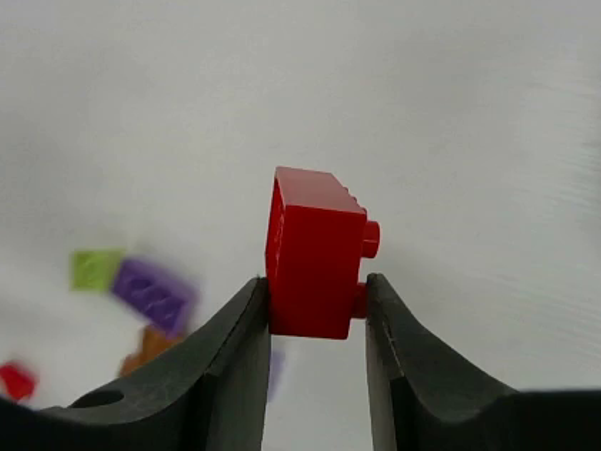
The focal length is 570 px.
Input: Give an estimate of the distance between the purple lego at 144,286 and the red lego at 323,233. No need to be exact.
Output: 296 millimeters
Input: Guess how far the red lego at 323,233 is from the lens. No need to be exact.
Output: 133 millimeters
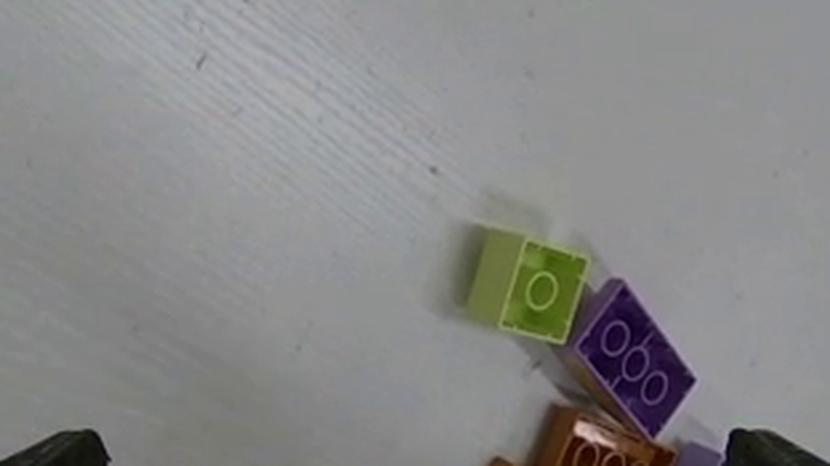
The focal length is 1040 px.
Input: Guess how far the yellow-green lego is from the lens. No need to be exact.
Output: 344 millimeters
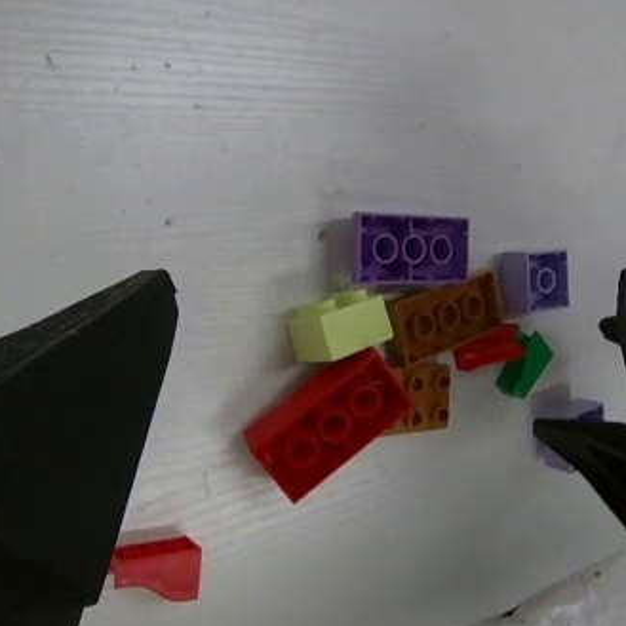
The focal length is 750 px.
Input: Guess how far the red lego at 311,432 is from the lens. No need to be exact.
Output: 302 millimeters
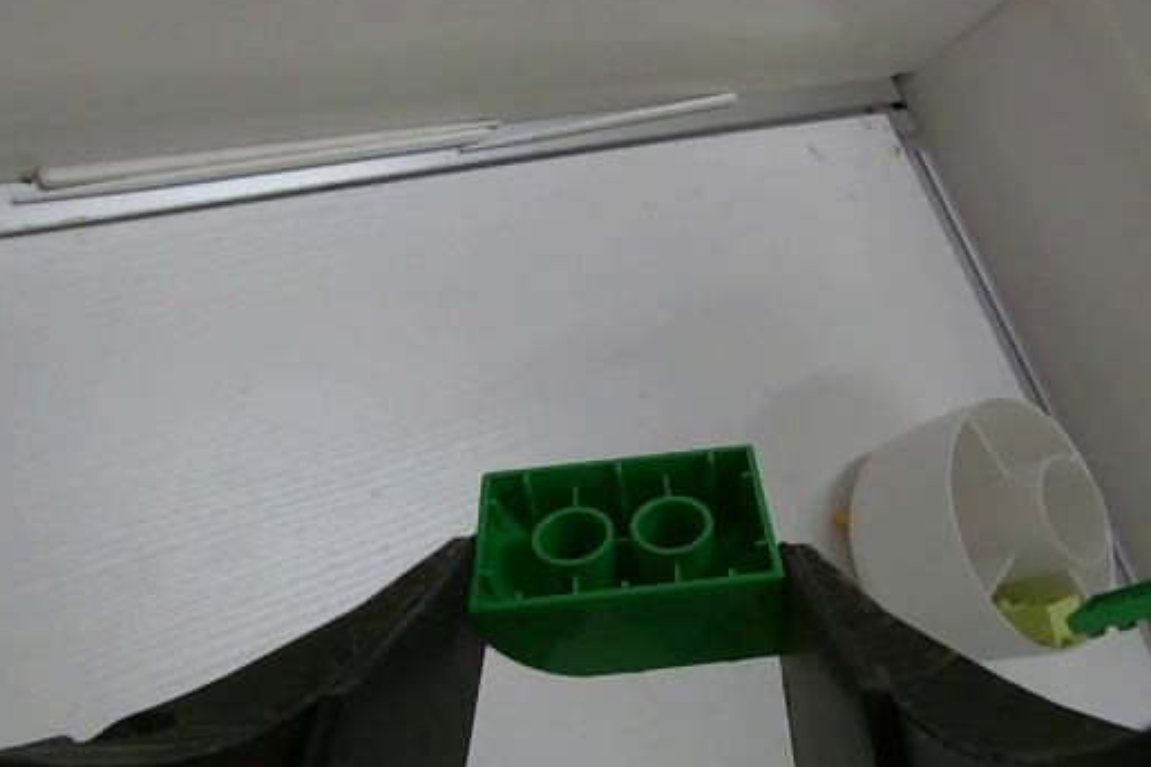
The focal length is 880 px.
Input: Guess how far the green brick at 620,564 is from the lens. No need to be exact.
Output: 146 millimeters
